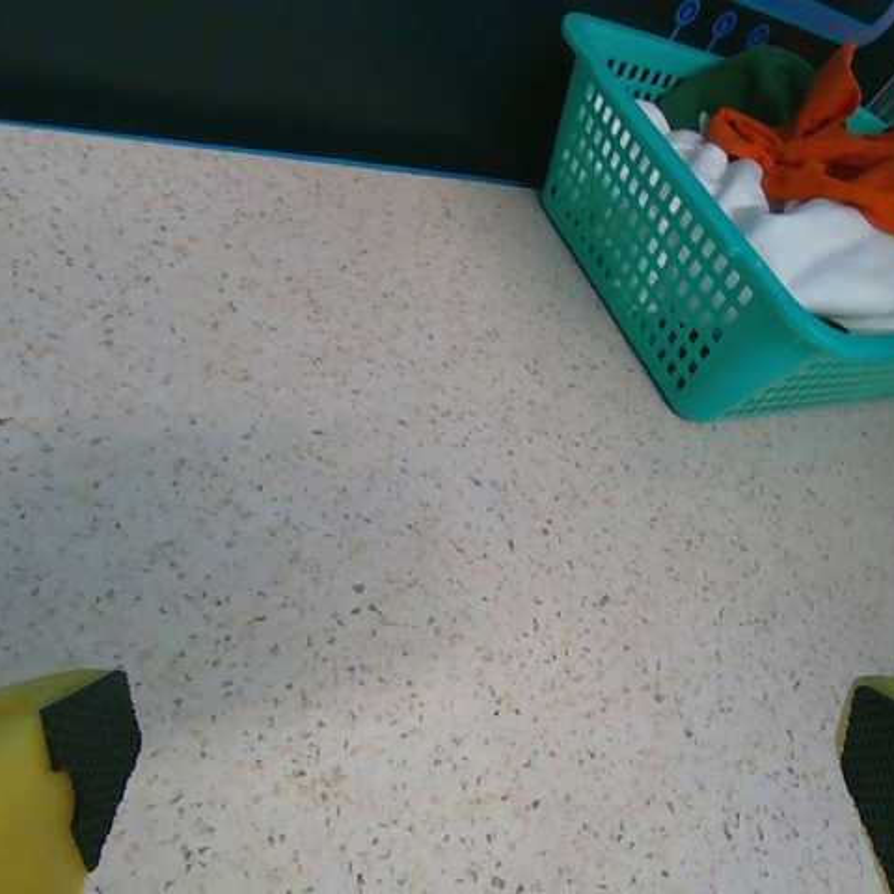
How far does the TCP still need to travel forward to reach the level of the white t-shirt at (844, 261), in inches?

Looking down the gripper's axis, the fingertips are behind the white t-shirt at (844, 261) by 12.7 in.

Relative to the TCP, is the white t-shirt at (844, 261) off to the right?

Yes

